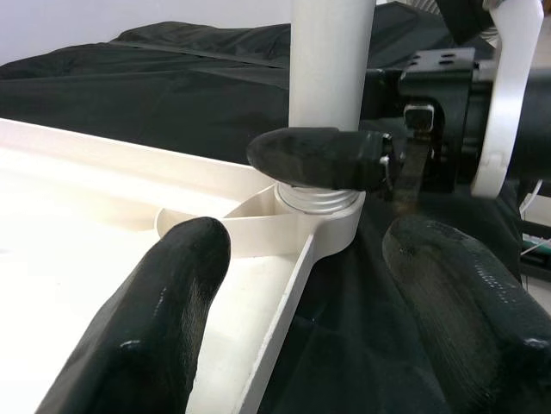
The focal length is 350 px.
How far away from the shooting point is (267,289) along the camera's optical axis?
0.187 metres

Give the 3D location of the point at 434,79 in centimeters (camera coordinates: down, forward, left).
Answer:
(-4.6, 12.8, -5.8)

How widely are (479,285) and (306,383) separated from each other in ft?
0.379

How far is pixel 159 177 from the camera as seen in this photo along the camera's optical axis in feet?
0.753

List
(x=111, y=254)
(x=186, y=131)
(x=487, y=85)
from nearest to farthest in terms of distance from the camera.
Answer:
1. (x=487, y=85)
2. (x=111, y=254)
3. (x=186, y=131)

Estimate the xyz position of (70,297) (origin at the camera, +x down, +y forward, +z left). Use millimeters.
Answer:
(49, 187, 111)

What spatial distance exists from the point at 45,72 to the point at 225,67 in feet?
0.688

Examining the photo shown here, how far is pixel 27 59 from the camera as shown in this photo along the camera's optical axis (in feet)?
1.308

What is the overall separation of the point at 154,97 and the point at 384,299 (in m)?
0.295

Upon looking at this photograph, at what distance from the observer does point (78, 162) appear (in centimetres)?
24.0

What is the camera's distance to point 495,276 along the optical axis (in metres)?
0.065

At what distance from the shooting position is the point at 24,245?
8.49 inches

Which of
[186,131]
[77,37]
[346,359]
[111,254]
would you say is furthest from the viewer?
[77,37]

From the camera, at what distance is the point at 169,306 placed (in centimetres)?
6.1

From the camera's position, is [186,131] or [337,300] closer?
[337,300]

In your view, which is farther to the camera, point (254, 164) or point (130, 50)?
point (130, 50)

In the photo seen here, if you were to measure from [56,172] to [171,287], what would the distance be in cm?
22.6

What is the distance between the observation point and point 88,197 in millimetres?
236

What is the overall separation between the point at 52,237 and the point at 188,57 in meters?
0.325

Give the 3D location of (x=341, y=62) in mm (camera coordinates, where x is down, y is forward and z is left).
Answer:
(-61, 149, -28)

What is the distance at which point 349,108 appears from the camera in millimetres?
160

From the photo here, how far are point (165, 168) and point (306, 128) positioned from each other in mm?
109

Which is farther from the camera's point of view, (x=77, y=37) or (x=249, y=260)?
(x=77, y=37)
